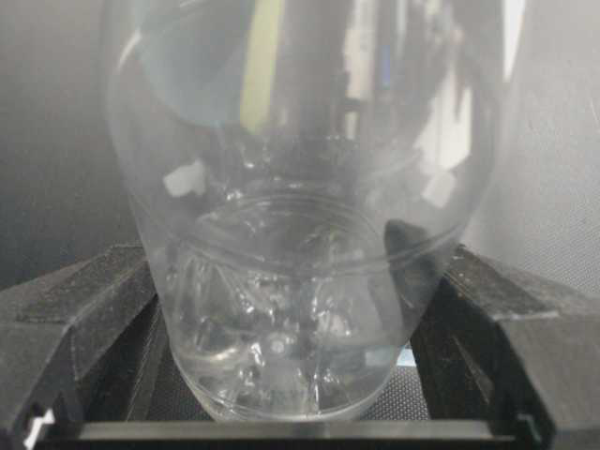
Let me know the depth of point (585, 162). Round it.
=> 0.20 m.
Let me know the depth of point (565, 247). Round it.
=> 0.18 m.
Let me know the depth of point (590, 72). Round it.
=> 0.22 m.
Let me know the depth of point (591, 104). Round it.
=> 0.21 m.
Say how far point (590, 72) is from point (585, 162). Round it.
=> 0.04 m.
